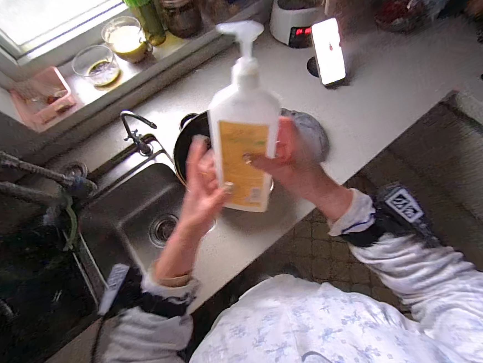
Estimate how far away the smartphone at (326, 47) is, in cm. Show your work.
Edge pixels: (323, 20), (334, 84)
Actual span across the view ≈ 18.6 cm
Apparent span = √((334 - 323)² + (84 - 20)²) = 65 px
Focal length ≈ 220 px
Depth = focal length · actual span / apparent span = 220 · 18.6 / 65 = 63.0 cm
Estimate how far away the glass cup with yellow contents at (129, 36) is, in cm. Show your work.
Edge pixels: (113, 18), (142, 60)
Actual span across the view ≈ 14.3 cm
Apparent span = √((142 - 113)² + (60 - 18)²) = 51 px
Depth = focal length · actual span / apparent span = 220 · 14.3 / 51 = 61.7 cm
